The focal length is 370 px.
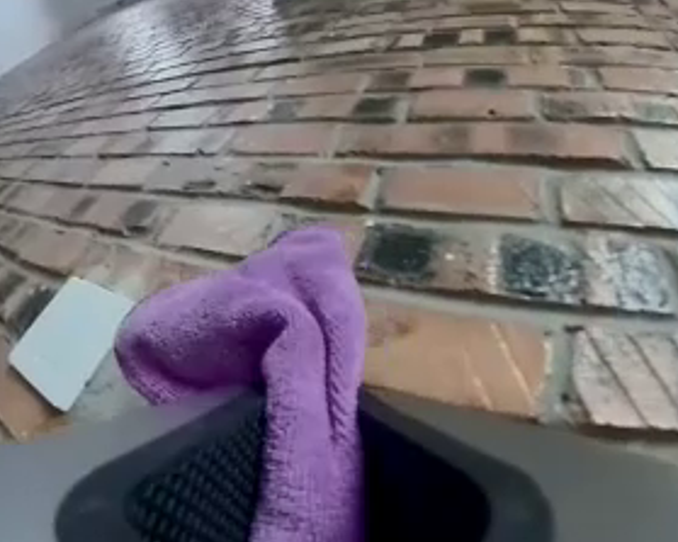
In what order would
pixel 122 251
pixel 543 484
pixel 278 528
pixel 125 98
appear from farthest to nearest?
pixel 125 98, pixel 122 251, pixel 278 528, pixel 543 484

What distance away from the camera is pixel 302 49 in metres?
0.49

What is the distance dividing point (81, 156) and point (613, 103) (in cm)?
66.3

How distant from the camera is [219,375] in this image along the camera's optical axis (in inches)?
4.55

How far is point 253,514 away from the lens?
9.7cm

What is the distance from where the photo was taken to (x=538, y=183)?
23.1 centimetres

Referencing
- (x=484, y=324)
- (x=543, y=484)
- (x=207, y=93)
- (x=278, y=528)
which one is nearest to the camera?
(x=543, y=484)

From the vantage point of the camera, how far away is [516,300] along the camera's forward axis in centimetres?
18.8

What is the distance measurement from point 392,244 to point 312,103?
0.23 m

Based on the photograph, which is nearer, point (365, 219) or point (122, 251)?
point (365, 219)

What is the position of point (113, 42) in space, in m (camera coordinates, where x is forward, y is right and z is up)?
(1.200, -0.969, 0.953)

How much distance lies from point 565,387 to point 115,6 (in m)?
5.99

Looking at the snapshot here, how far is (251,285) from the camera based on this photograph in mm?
118

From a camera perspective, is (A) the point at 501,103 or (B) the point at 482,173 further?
(A) the point at 501,103

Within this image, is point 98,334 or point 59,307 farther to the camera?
point 59,307

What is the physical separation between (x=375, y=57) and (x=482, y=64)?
0.14 meters

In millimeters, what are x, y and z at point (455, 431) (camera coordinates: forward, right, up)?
(89, 29, -40)

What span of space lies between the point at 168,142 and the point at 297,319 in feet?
1.29

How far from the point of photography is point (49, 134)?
59.0 cm

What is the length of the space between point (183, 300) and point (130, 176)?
33.8 centimetres

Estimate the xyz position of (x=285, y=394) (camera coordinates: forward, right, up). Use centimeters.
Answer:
(10.1, -1.4, -3.5)

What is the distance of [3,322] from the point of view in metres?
0.27

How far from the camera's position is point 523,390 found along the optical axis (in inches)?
6.31
